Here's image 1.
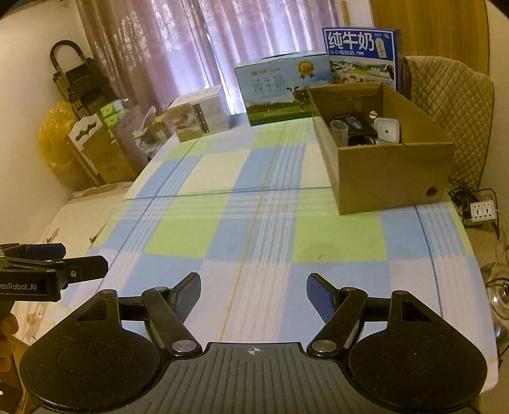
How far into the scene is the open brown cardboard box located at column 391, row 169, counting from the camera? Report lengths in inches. about 12 in
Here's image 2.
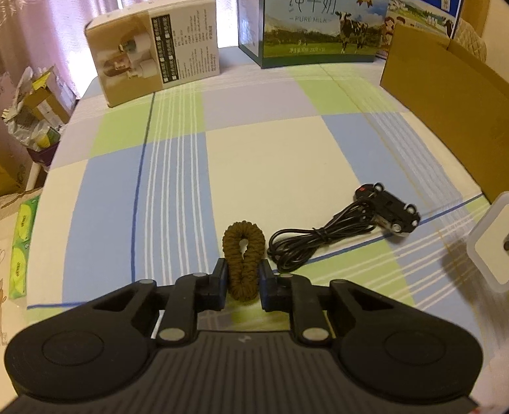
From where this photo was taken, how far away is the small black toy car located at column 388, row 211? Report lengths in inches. about 7 in
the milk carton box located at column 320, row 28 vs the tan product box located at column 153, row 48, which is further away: the milk carton box
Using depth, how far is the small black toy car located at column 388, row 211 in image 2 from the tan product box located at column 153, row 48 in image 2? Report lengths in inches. about 13 in
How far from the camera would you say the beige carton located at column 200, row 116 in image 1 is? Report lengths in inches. about 28 in
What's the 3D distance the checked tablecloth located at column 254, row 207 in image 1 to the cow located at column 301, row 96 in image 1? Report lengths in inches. about 16 in
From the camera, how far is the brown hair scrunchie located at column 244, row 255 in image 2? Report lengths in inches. about 6 in
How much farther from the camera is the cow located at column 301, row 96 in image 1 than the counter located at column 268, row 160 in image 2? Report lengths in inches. 15 in
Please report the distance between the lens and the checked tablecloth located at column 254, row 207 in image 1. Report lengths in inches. about 18 in
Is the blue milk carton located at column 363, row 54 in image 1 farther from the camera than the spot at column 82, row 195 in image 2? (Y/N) Y
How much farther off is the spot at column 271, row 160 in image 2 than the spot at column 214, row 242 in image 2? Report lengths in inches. about 2 in
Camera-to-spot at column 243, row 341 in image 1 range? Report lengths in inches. about 11 in
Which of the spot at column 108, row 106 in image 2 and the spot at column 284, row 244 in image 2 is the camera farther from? the spot at column 108, row 106 in image 2
